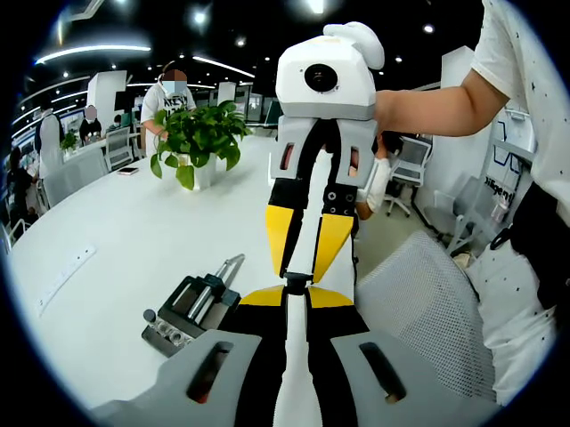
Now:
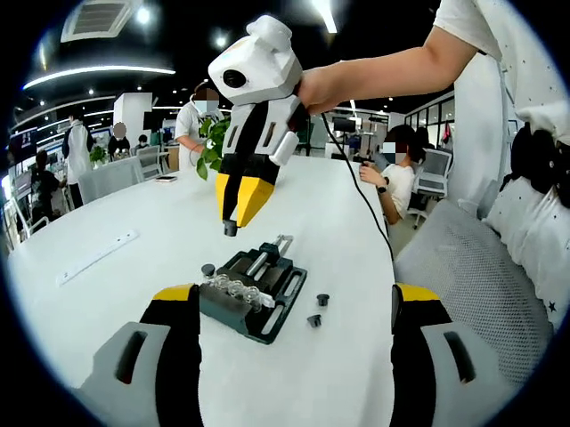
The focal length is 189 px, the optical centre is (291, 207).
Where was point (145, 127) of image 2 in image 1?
[117, 108]
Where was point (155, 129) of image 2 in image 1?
[127, 109]
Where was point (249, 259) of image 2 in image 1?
[194, 292]
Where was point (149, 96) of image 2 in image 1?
[123, 74]
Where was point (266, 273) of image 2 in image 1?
[210, 311]
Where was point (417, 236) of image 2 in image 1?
[386, 264]
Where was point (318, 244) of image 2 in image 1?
[272, 263]
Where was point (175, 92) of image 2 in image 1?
[150, 68]
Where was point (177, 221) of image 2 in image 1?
[131, 231]
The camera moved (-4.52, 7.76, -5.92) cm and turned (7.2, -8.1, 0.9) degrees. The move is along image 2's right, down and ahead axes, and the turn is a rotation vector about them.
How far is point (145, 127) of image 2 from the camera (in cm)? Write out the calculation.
Match in image 1: (117, 108)
Lens distortion: too large to triangulate
Depth ≈ 270.4 cm
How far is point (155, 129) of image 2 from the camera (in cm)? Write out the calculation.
Match in image 1: (127, 109)
Lens distortion: too large to triangulate
Depth ≈ 288.3 cm
